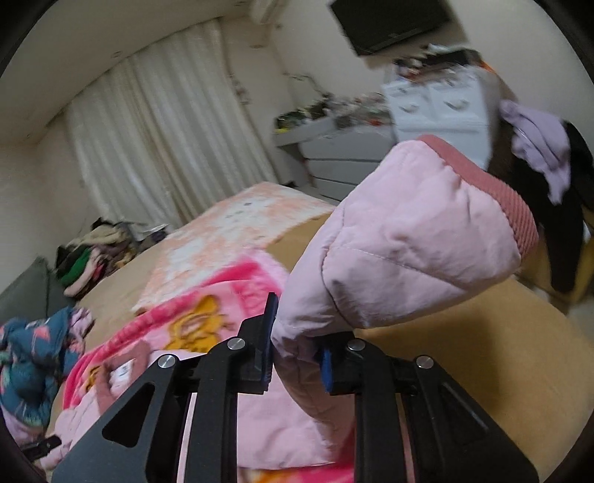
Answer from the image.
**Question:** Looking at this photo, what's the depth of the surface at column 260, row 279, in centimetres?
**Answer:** 48.6 centimetres

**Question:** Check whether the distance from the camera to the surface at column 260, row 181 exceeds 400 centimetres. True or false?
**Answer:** false

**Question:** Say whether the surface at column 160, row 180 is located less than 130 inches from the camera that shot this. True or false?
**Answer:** true

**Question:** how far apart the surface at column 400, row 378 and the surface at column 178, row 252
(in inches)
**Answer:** 44.0 inches

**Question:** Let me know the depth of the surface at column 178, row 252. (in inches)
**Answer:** 39.5 inches

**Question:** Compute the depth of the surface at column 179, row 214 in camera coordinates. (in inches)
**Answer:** 91.8 inches

